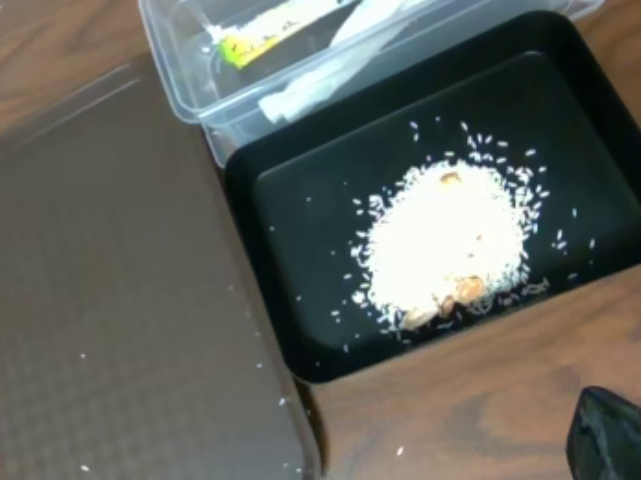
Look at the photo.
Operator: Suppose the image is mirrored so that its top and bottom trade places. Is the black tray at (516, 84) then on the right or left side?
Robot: right
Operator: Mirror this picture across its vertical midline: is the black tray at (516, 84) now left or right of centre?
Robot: left
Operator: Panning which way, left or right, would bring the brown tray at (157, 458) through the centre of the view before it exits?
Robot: left
